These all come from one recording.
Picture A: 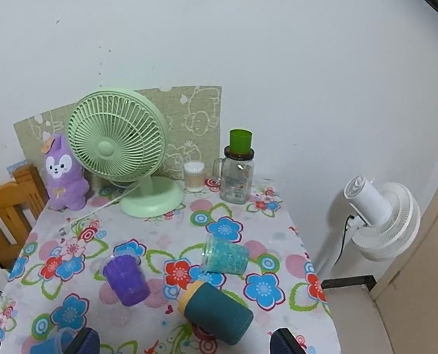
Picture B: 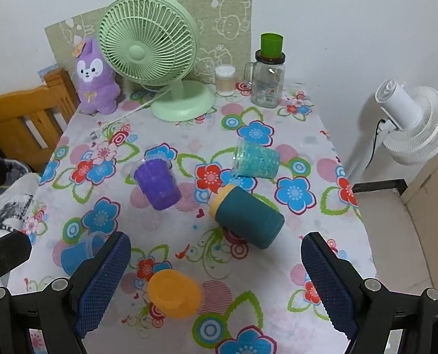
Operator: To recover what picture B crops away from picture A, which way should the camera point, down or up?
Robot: Up.
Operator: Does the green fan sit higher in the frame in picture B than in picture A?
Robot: Yes.
